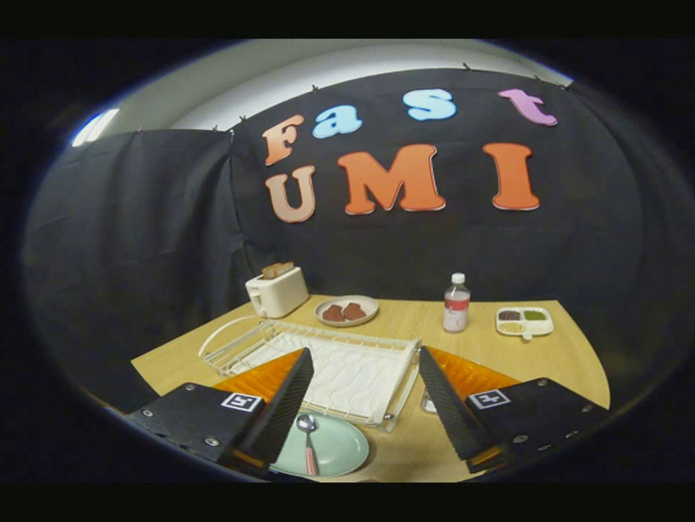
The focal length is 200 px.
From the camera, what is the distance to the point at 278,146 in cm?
85.0

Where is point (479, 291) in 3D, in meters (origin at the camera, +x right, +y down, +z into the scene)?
(0.480, 0.112, 0.608)

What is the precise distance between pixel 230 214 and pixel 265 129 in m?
0.508

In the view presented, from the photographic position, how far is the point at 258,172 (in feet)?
3.110

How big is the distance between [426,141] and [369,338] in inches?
26.25

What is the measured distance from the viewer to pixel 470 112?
0.468 meters

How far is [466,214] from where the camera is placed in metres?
0.580

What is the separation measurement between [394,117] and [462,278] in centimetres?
60.7

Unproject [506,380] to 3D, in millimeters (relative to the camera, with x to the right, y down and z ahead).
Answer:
(90, 69, 75)

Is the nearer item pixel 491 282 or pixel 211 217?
pixel 491 282

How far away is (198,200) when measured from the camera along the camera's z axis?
805mm

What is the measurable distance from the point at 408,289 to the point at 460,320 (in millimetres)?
307

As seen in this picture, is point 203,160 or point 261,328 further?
point 203,160

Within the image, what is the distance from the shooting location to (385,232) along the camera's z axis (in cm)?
72.6

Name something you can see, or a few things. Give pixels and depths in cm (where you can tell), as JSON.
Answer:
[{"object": "spoon", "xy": [309, 443]}, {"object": "white rack", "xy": [322, 362], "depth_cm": 45.0}]

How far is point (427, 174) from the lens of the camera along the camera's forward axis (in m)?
0.607

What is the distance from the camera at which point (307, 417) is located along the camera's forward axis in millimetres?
276
